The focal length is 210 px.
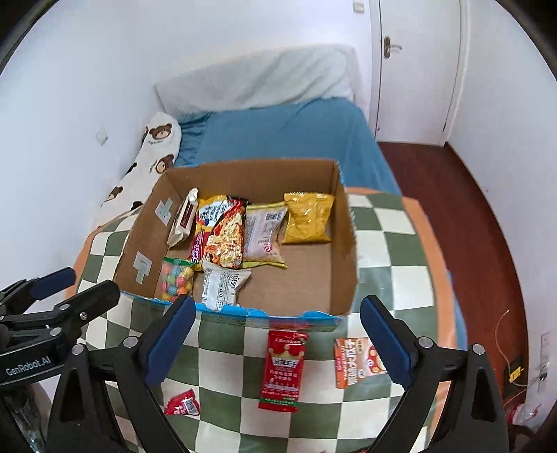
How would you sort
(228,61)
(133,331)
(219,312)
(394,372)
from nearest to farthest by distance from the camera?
(394,372), (219,312), (133,331), (228,61)

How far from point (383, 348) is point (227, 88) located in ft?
5.59

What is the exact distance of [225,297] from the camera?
302mm

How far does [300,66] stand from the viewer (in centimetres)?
114.1

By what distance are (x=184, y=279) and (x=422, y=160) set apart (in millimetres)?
1983

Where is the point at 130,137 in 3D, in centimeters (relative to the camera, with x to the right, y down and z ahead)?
(-99.9, -65.9, 109.5)

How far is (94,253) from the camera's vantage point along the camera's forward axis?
0.41m

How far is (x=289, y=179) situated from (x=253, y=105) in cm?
136.4

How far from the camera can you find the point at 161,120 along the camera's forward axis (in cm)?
120.5

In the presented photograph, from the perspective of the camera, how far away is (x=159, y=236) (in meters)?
0.37

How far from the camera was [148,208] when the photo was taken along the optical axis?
342 millimetres

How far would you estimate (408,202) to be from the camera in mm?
427

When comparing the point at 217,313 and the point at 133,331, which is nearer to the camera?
the point at 217,313

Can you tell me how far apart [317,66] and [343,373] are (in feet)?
5.34

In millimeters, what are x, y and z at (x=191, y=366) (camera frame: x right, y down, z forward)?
(-144, 219, 290)

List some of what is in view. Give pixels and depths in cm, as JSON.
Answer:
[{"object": "open cardboard box", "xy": [345, 251], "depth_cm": 28.0}, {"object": "grey-white pack", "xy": [223, 284], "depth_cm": 30.8}, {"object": "tall red sachet", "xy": [284, 371], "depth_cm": 27.5}, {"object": "small red packet", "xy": [183, 407], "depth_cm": 25.3}, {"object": "orange panda pack", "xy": [359, 361], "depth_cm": 26.3}]

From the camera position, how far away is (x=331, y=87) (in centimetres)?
124.8

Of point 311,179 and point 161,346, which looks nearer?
point 161,346
